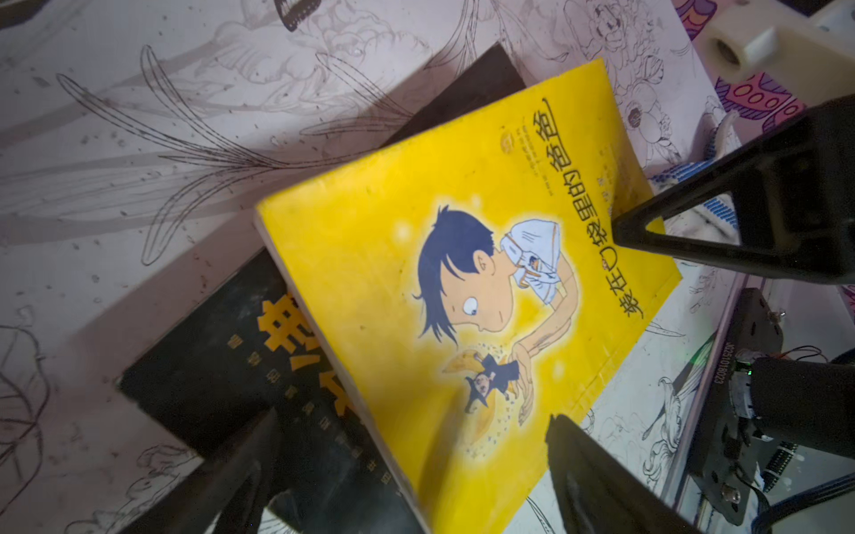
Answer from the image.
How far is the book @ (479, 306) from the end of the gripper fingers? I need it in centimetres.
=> Something like 5.0 centimetres.
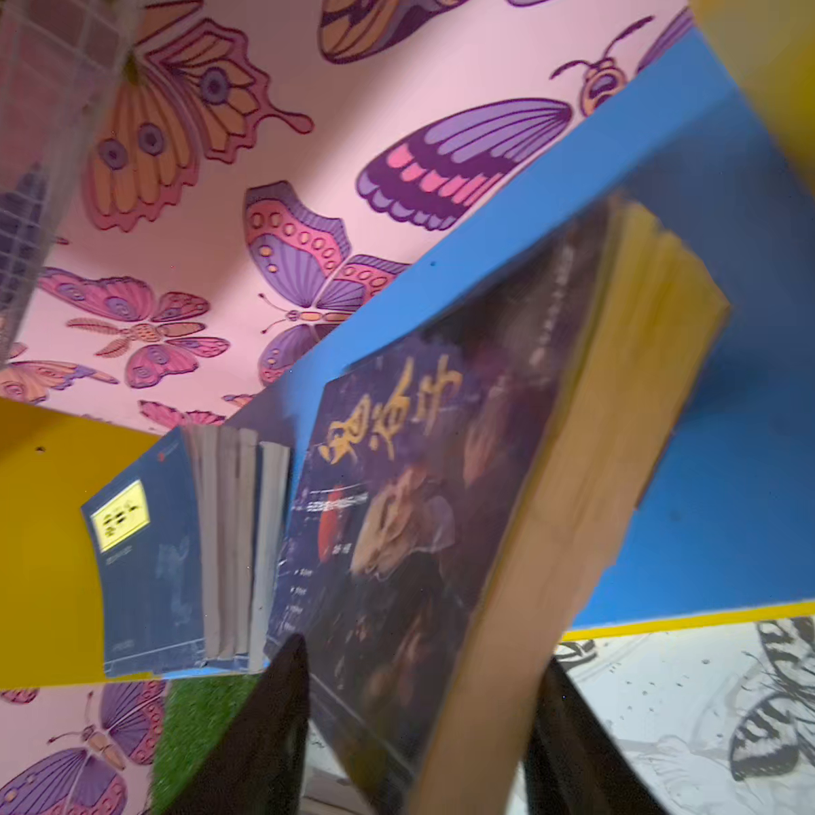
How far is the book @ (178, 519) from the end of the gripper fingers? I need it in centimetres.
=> Something like 24.1 centimetres.
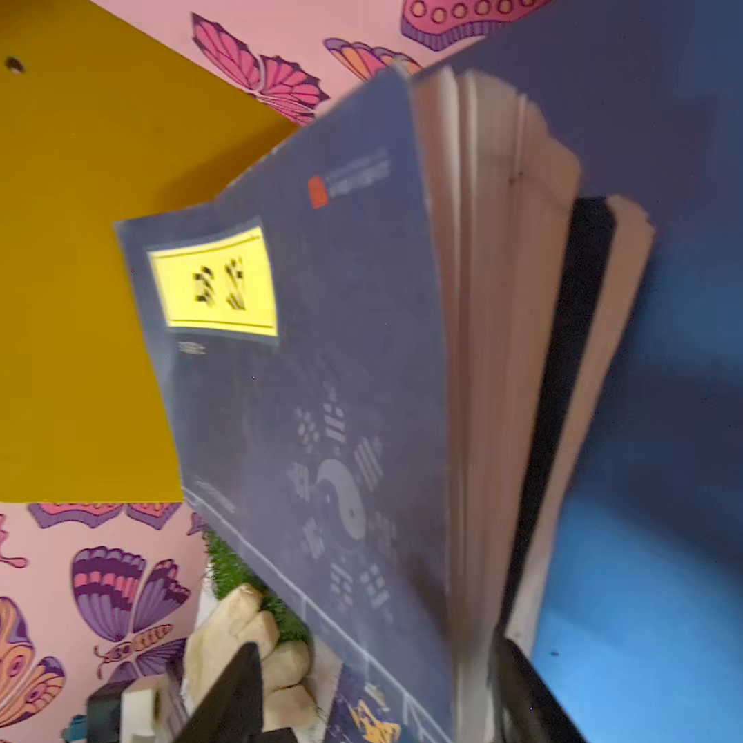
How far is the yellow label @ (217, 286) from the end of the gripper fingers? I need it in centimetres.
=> Something like 11.8 centimetres.
